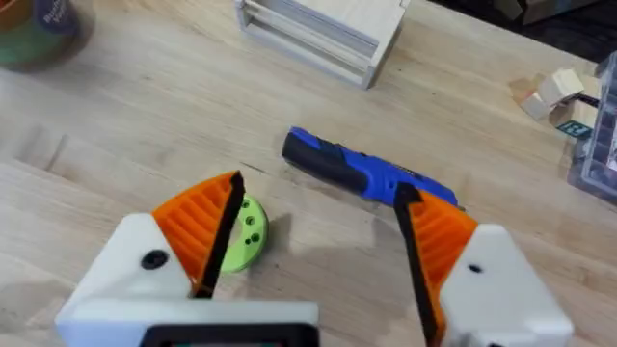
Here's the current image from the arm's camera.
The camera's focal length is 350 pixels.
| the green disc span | 72 mm. |
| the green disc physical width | 31 mm. |
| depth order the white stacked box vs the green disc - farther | The white stacked box. |
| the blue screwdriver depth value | 369 mm. |
